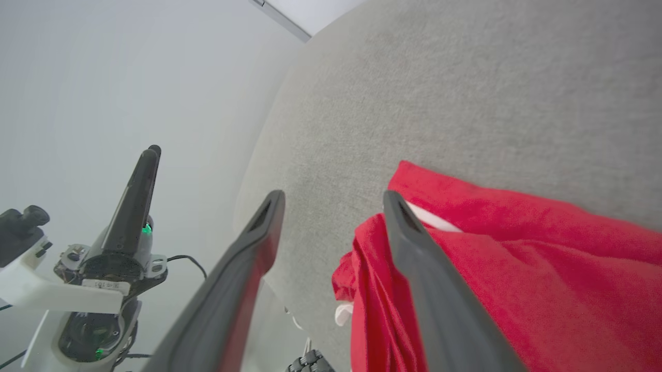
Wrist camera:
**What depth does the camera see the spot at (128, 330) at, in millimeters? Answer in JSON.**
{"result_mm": 214}

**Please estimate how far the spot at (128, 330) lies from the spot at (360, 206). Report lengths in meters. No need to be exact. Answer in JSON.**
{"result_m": 0.24}

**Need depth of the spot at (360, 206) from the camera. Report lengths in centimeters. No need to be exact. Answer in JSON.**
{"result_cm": 25}

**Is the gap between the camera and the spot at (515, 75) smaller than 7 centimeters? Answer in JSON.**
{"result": false}

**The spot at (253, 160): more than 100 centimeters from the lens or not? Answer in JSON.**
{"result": false}

